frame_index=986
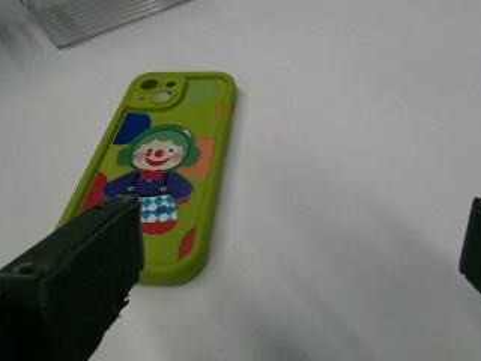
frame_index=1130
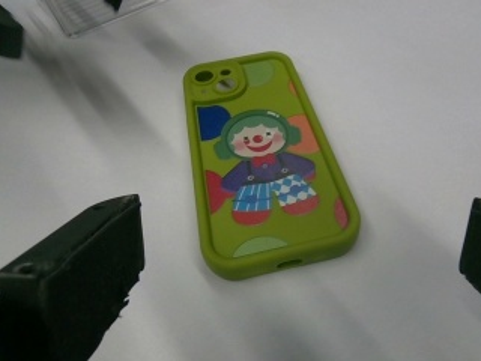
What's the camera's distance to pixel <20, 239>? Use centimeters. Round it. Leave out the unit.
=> 18
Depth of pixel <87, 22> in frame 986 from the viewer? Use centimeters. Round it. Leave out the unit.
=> 33
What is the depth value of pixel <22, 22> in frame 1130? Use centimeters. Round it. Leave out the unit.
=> 32
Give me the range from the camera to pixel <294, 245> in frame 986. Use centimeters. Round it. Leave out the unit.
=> 16
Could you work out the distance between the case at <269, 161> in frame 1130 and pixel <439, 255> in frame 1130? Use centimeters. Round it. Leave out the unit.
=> 9
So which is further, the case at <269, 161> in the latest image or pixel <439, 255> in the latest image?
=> case at <269, 161> in the latest image
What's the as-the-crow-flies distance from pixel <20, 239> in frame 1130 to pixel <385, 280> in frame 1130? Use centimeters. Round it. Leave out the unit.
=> 19
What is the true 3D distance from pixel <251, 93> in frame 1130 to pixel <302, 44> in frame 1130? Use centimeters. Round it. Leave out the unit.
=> 8
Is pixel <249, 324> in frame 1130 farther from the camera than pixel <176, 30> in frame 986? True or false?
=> False.
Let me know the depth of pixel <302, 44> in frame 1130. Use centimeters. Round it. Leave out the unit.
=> 25
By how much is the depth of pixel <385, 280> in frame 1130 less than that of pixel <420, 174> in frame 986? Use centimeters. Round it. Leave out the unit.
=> 4
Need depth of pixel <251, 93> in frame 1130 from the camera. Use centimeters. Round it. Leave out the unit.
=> 21
